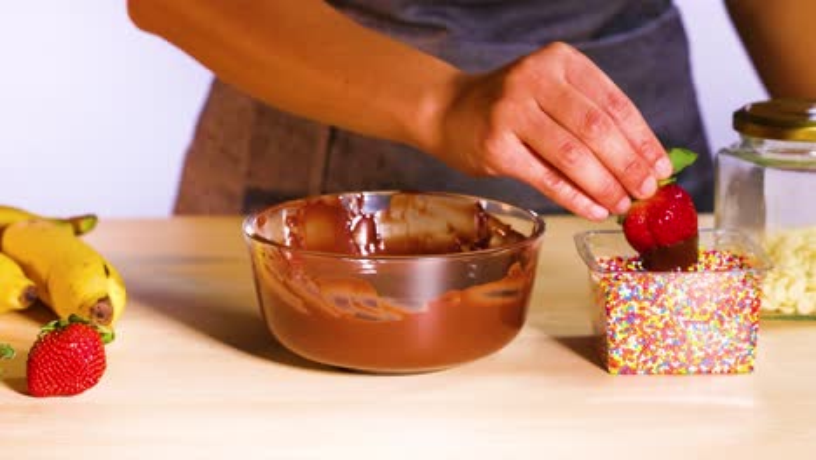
Find the distance between point (543, 330) and the bowl rim located at (475, 253). Use centimetres. Digits only.

12.6

What's the distance to the clear plastic container located at (675, 305) from the camera position? Use centimetres. Digits only.

110.5

Estimate the camera's range to the strawberry located at (665, 223). Use centimetres. Digits only.

110.8

From the camera's point of view, is the bowl rim located at (475, 253) more than 50cm away? (yes/no)

yes

What's the distance from my viewpoint to point (187, 342)? Use centimetres. Digits only.

117.7

Compute the norm of the vector from the strawberry located at (665, 223) to the clear plastic container located at (675, 305). Use centimetres. Digits only.

4.5

